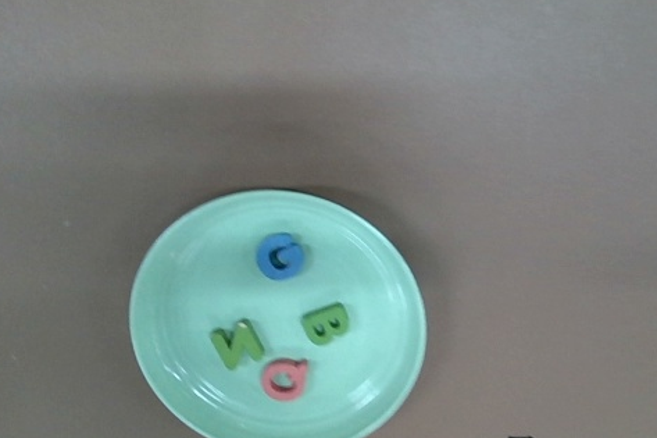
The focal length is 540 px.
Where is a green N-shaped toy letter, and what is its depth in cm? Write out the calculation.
Position in the image: (234, 342)
Opposite edges: (218, 351), (257, 337)
Apparent size = √((257 - 218)² + (351 - 337)²) = 41 px
Real size ≈ 3.1 cm
Distance from the camera = focal length · real size / apparent size = 540 · 3.1 / 41 = 40.8 cm
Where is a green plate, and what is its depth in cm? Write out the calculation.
Position in the image: (200, 282)
Opposite edges: (131, 323), (425, 323)
Apparent size = 425 - 131 = 294 px
Real size ≈ 19.7 cm
Distance from the camera = focal length · real size / apparent size = 540 · 19.7 / 294 = 36.2 cm
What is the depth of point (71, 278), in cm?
37.7
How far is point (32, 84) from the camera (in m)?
0.337
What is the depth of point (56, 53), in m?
0.332
